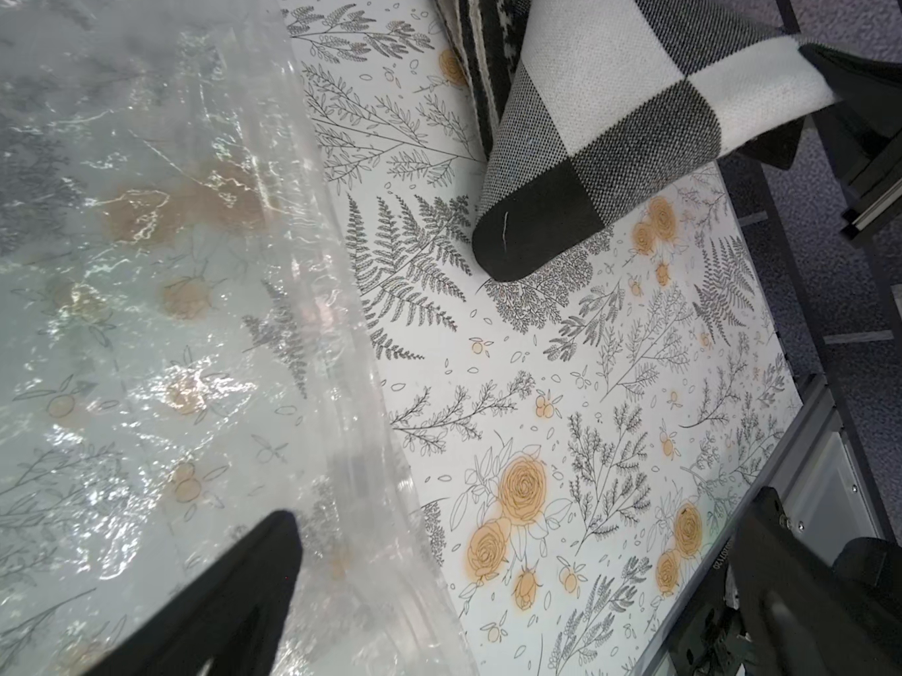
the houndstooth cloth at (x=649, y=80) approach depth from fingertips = 21.9cm.
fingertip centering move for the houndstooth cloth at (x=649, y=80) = 8.3cm right / 6.6cm up.
